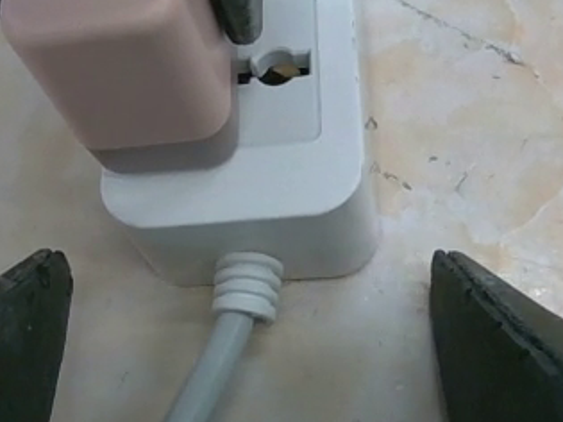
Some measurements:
Prompt: What's the depth to the spot at (388,313)?
Response: approximately 15.5 cm

Prompt: How far does the spot at (102,149) lie from the point of view of this shot?
Response: approximately 12.6 cm

Prompt: How far do you reckon the spot at (285,206) is from the spot at (410,215)?
Response: approximately 4.1 cm

Prompt: Can you measure the spot at (519,244) to the spot at (102,149)?
Response: approximately 8.5 cm

Prompt: How far from the spot at (311,185) is the spot at (100,72)?
Response: approximately 4.3 cm

Prompt: Along the viewing direction, how far away is the spot at (410,215)?
Response: approximately 16.3 cm

Prompt: the camera and the spot at (100,72) more than 7 cm apart? Answer yes or no.
Response: yes

Prompt: the spot at (519,244) further from lens than the spot at (311,185)
Answer yes or no.
Response: yes

